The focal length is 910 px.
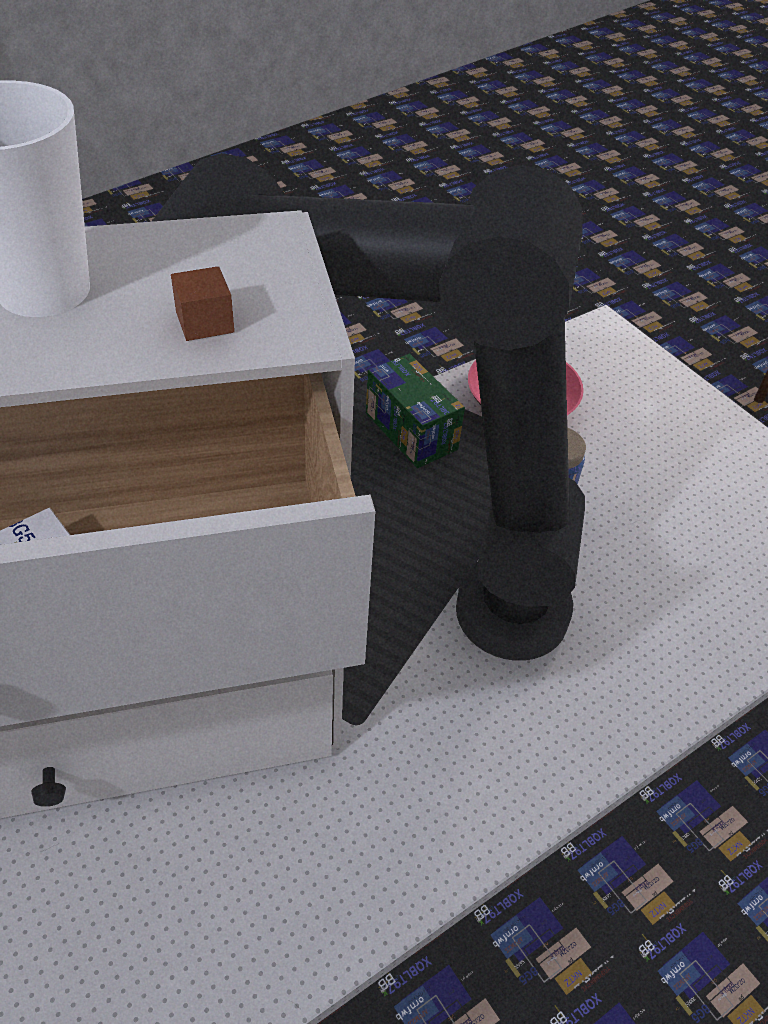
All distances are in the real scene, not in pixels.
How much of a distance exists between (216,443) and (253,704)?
25.9 centimetres

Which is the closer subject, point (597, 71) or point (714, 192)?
point (714, 192)

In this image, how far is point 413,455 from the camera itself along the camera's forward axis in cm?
116.2

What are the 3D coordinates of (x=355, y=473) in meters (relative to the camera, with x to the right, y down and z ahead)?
(-0.036, -0.049, 1.157)

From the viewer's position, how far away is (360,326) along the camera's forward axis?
2837 millimetres

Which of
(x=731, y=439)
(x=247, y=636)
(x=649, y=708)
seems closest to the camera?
(x=247, y=636)

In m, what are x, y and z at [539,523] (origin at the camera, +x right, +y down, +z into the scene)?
(0.146, 0.011, 0.857)

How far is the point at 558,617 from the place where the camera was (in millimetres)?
985

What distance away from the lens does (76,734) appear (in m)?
0.757

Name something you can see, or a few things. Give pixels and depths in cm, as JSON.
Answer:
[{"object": "block", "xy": [203, 303], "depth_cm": 52.5}]

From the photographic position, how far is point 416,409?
1.129 meters

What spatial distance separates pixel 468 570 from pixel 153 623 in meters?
0.565

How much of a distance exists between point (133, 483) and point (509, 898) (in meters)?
1.367

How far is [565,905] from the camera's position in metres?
1.714

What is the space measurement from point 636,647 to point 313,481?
1.706 ft

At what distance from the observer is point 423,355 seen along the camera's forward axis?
2.760 metres

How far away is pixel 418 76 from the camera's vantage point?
3.982 meters

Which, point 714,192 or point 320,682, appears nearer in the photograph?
point 320,682
